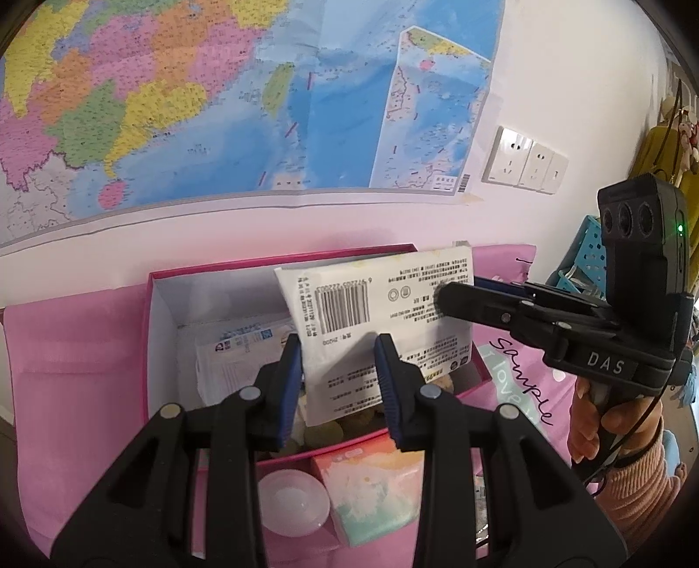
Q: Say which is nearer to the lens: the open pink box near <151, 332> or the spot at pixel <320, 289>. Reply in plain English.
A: Looking at the open pink box near <151, 332> and the spot at pixel <320, 289>, the camera sits closer to the spot at pixel <320, 289>.
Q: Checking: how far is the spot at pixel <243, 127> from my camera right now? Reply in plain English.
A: The camera sees the spot at pixel <243, 127> at a depth of 19.6 cm.
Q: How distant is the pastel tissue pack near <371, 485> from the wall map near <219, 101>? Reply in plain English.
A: The distance of the wall map near <219, 101> from the pastel tissue pack near <371, 485> is about 32.6 cm.
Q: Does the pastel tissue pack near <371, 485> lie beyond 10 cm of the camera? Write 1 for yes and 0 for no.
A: 1
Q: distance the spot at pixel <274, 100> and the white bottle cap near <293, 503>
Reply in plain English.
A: The distance separating the spot at pixel <274, 100> and the white bottle cap near <293, 503> is roughly 28.4 cm.
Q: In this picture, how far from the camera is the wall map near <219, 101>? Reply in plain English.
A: The scene depth at the wall map near <219, 101> is 17.1 cm.
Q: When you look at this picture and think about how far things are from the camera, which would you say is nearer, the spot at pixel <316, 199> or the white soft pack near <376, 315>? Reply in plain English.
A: Between the white soft pack near <376, 315> and the spot at pixel <316, 199>, the nearer to the camera turns out to be the white soft pack near <376, 315>.
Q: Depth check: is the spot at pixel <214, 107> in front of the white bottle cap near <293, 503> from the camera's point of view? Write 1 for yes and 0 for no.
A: 0
